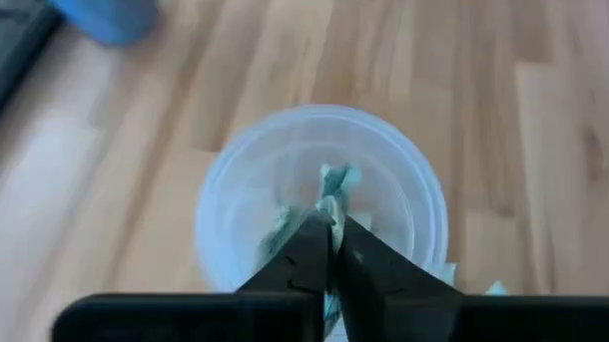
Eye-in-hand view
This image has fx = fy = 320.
Question: Which object has the greater depth, the spot at column 500, row 97 or the spot at column 114, row 227?
Answer: spot at column 500, row 97

Question: How far is the spot at column 530, row 215 from me, looking through this camera (millimeters)? Leave out the unit.
Answer: 231

Question: What is the depth value of the spot at column 289, row 281 (millimeters)? Leave out the unit.
Answer: 62

Question: between the spot at column 588, row 206 and the spot at column 186, row 24 which is further from camera
Answer: spot at column 186, row 24

